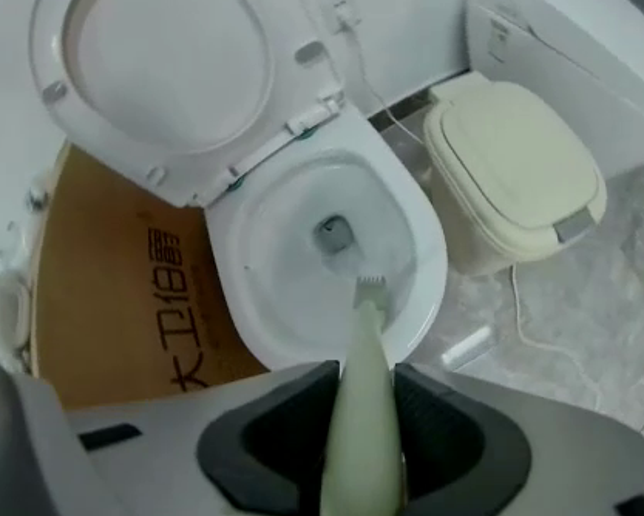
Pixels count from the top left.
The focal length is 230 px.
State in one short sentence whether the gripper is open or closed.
The gripper is closed around a pale green handle.
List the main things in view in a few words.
Toilet, lidded cream bin, cardboard sheet, pale green tool, gripper, white cords
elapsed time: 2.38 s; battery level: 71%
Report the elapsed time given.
2.38 s
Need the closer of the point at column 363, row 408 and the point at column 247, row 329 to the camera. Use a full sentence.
The nearer to the camera, of the point at column 363, row 408 and the point at column 247, row 329, is the point at column 363, row 408.
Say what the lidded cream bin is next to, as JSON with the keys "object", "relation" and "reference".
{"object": "lidded cream bin", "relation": "next to", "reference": "toilet"}
